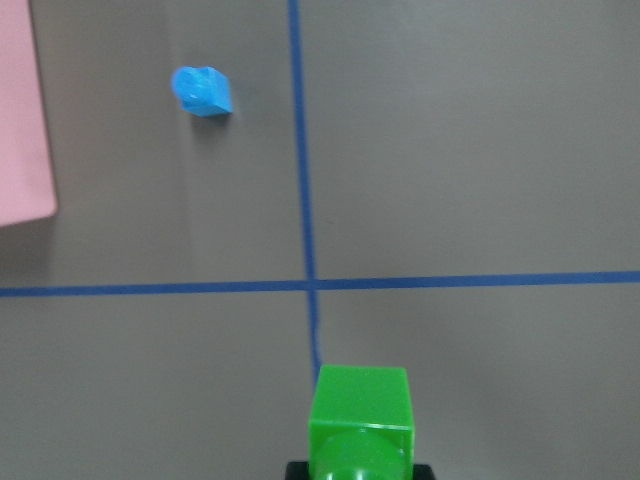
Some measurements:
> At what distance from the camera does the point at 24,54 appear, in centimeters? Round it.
42 centimeters
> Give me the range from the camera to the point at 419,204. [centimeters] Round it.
40 centimeters
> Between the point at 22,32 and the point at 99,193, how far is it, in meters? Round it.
0.16 meters
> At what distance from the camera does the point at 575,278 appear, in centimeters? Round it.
39 centimeters
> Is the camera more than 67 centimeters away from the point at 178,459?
No
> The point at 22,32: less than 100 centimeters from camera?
Yes
